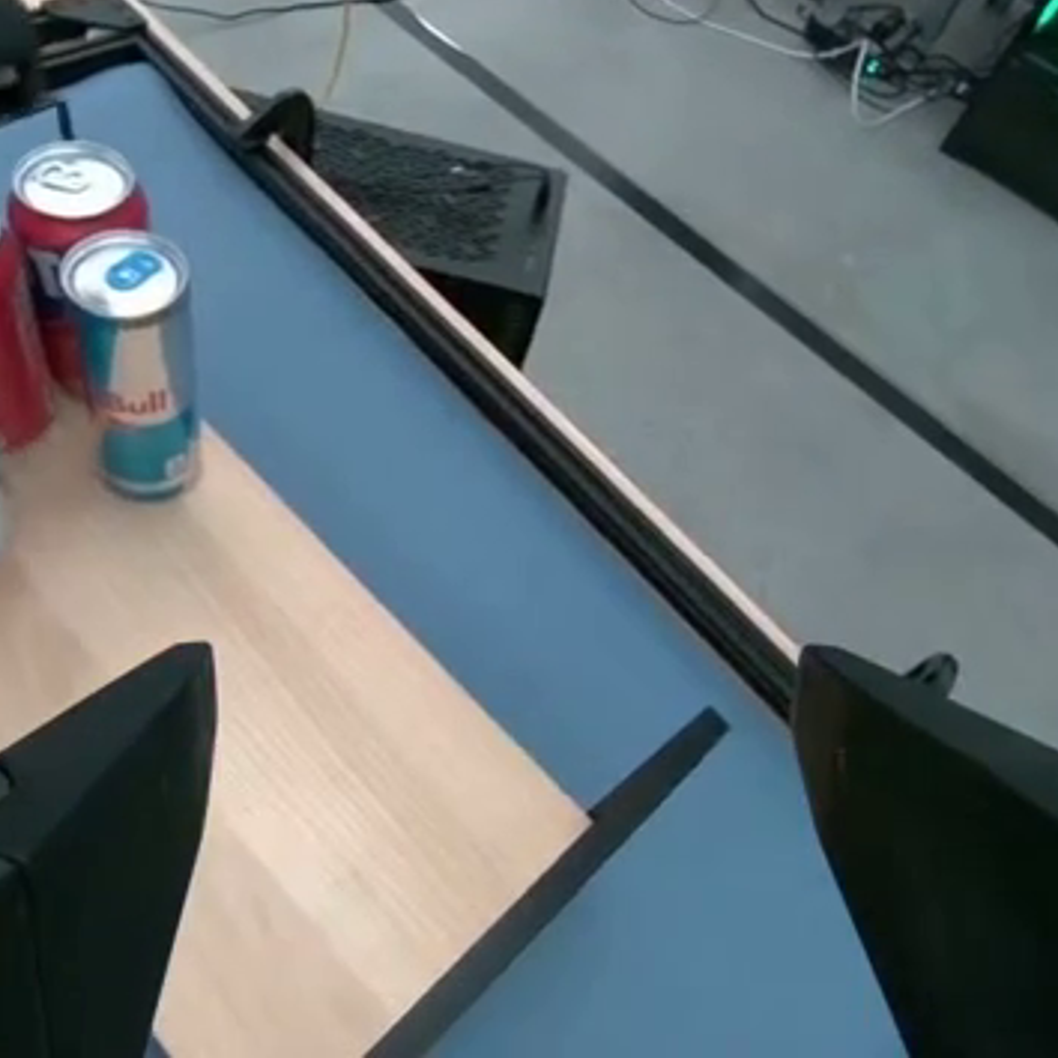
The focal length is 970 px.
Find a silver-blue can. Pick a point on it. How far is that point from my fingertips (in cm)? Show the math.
Where the fingertips would meet: at (522, 689), depth ≈ 10.9 cm
Silver-blue can: at (132, 360), depth ≈ 41.3 cm
Forward = object depth - fingertip depth = 41.3 - 10.9 = 30.4 cm
Right of the fingertips ≈ -13.7 cm
Down from the fingertips ≈ -8.9 cm
Total distance = sqrt(forward^2 + right^2 + down^2) = sqrt(30.4^2 + (-13.7)^2 + (-8.9)^2) = 34.5 cm
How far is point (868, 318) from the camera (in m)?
2.08
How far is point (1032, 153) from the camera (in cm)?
236.9
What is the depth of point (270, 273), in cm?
66.5
